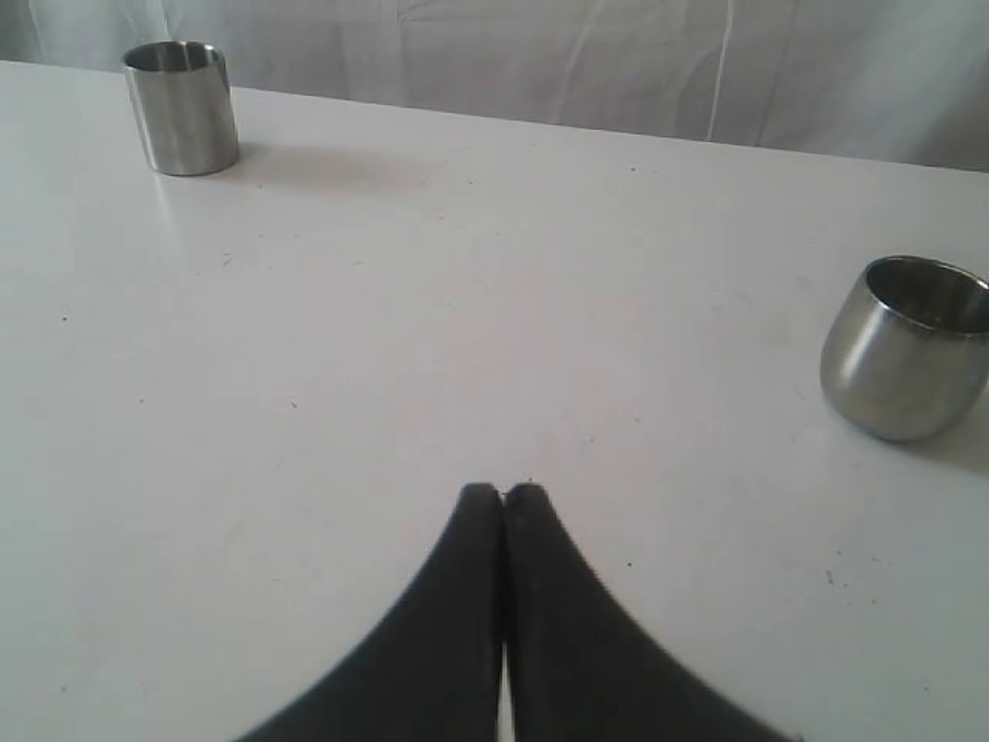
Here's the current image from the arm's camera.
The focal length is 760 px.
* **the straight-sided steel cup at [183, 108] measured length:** 11.1 cm
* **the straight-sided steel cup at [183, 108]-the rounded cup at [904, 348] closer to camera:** the rounded cup
